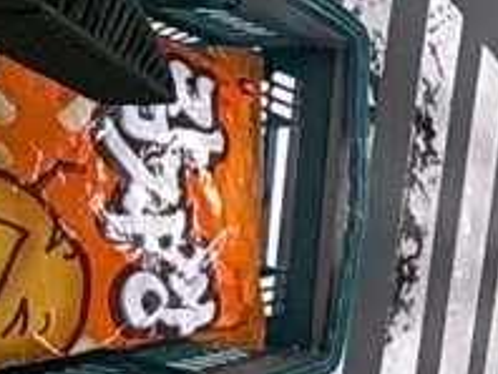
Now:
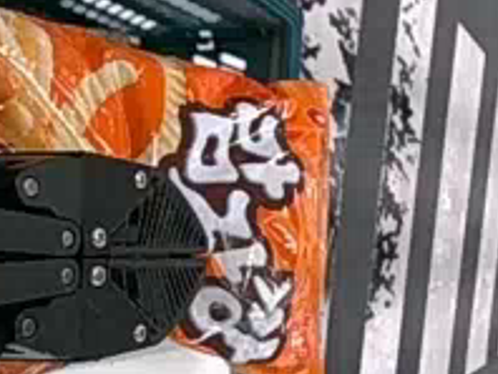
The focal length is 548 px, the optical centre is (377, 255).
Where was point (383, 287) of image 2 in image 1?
[402, 310]
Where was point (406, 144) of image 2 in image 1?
[428, 166]
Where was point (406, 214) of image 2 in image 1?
[426, 237]
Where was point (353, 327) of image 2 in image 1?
[372, 353]
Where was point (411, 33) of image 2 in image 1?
[436, 54]
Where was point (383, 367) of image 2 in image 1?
out of view
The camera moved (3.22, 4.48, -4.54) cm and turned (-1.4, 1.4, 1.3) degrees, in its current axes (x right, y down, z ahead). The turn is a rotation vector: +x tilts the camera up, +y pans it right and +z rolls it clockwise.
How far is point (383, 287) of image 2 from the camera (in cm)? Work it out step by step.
In image 1: (402, 310)
Lens distortion: small
With the camera's turn undone = (402, 310) rotated by (1.4, -1.4, -1.3) degrees = (390, 296)
Parallax in y = 296 − 287 = 9 px, too small to triangulate
Depth ≈ 263.3 cm
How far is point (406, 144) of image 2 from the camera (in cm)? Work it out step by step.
In image 1: (428, 166)
Lens distortion: small
With the camera's turn undone = (428, 166) rotated by (1.4, -1.4, -1.3) degrees = (413, 151)
Parallax in x = 413 − 406 = 7 px, too small to triangulate
Depth ≈ 264.7 cm
